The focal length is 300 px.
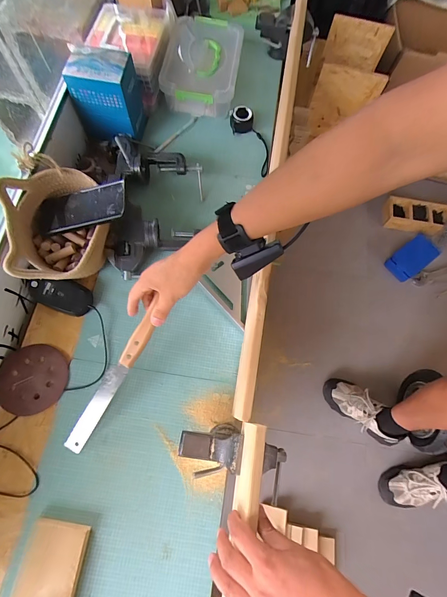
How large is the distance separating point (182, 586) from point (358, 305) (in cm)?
103.7

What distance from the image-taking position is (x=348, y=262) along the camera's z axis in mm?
1223

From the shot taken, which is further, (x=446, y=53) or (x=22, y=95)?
(x=446, y=53)

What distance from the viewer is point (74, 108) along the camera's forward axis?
624 mm

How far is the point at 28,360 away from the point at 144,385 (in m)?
0.208

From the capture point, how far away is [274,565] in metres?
0.303

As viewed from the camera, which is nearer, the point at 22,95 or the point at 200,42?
the point at 200,42

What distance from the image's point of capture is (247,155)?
693mm

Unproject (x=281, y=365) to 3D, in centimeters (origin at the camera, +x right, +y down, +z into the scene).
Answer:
(20.5, 23.5, 106.2)

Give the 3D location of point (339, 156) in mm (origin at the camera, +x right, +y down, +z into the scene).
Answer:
(106, -128, 274)

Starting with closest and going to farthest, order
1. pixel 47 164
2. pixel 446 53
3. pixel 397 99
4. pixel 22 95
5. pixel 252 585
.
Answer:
1. pixel 397 99
2. pixel 252 585
3. pixel 47 164
4. pixel 22 95
5. pixel 446 53

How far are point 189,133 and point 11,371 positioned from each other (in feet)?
2.013

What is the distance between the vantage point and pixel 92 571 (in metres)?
0.442

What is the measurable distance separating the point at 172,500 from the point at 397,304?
1.102 m

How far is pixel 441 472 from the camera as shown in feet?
2.841

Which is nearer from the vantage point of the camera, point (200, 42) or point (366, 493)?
point (200, 42)

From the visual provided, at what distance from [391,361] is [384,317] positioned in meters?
0.180

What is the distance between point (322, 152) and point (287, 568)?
40.7cm

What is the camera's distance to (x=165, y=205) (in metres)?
0.664

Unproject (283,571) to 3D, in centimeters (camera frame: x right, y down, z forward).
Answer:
(6.1, 27.2, 29.9)

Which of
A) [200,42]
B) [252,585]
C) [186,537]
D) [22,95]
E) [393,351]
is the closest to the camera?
[252,585]

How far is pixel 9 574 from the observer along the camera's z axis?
1.445 ft

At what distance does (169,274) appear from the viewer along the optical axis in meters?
0.409
